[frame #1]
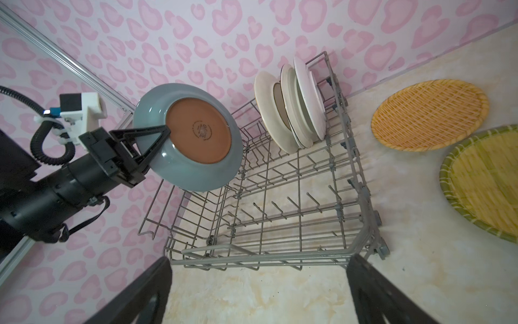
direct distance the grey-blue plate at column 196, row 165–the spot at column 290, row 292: 12 in.
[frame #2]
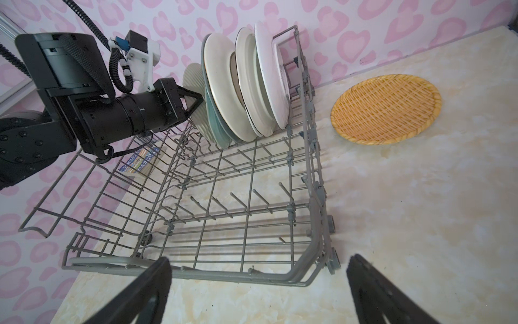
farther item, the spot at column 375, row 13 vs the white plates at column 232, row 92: The spot at column 375, row 13.
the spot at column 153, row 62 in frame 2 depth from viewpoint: 12 in.
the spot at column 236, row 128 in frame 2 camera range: 14 in.
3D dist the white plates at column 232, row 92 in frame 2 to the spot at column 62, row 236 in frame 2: 30 in.
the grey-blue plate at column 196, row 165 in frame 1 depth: 13 in.
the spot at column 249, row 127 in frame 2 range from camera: 15 in.
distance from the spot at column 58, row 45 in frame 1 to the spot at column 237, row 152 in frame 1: 32 in.
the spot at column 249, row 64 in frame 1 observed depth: 23 in.
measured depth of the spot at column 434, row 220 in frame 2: 10 in.
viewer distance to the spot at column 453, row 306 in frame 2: 8 in.
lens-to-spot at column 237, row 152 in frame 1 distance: 16 in.
